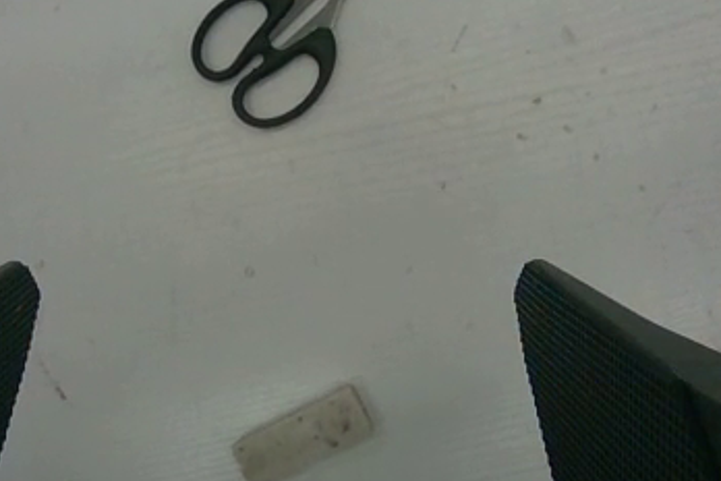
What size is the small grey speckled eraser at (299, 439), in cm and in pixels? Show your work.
Physical size: about 5.4 cm
Endpoints: (240, 470), (362, 408)
Apparent size = sqrt((362 - 240)^2 + (470 - 408)^2) = 137 px
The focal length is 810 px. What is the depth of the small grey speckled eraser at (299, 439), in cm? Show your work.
Distance from the camera = focal length * physical size / apparent size = 810 * 5.4 / 137 = 31.9 cm
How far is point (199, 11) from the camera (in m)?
0.346
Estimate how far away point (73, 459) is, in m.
0.338
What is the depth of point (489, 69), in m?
0.325
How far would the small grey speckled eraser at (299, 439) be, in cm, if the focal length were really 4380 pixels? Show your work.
Distance from the camera = focal length * physical size / apparent size = 4380 * 5.4 / 137 = 172.6 cm
